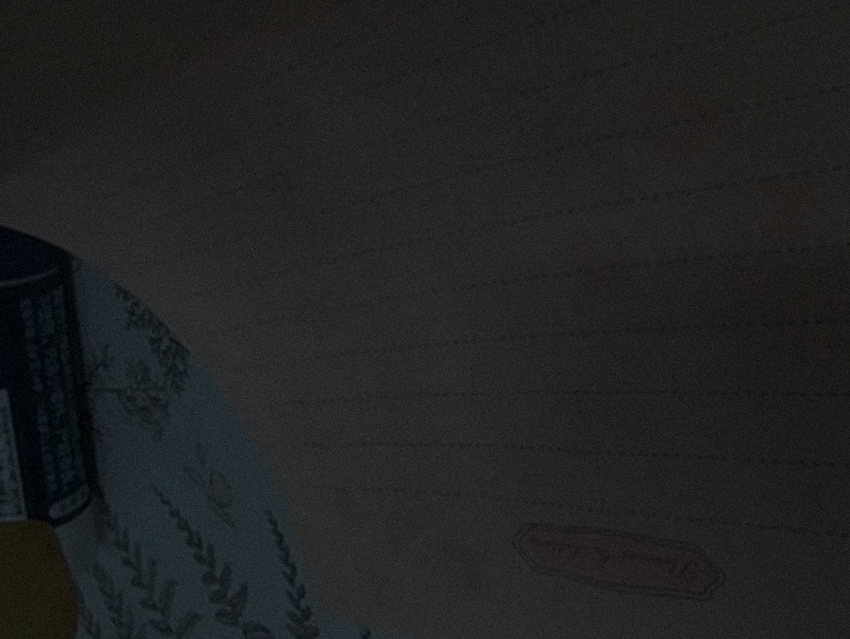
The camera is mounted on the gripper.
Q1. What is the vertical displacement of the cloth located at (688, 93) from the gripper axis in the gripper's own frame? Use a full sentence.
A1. For the arm to point straight at the cloth located at (688, 93), its up/down shift in the gripper's own frame is 1.4 inches up.

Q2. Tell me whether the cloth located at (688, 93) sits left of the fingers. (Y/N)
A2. N

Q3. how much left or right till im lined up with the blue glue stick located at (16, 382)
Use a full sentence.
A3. The lateral shift required before the jaws line up with the blue glue stick located at (16, 382) is 4.5 inches to the left.

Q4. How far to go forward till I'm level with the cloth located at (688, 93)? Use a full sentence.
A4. The approach-axis offset between the TCP and the cloth located at (688, 93) is 1.4 inches.

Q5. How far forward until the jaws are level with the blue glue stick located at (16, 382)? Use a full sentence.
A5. Measured along the approach axis, the fingertips are short of the blue glue stick located at (16, 382) by 4.0 inches.

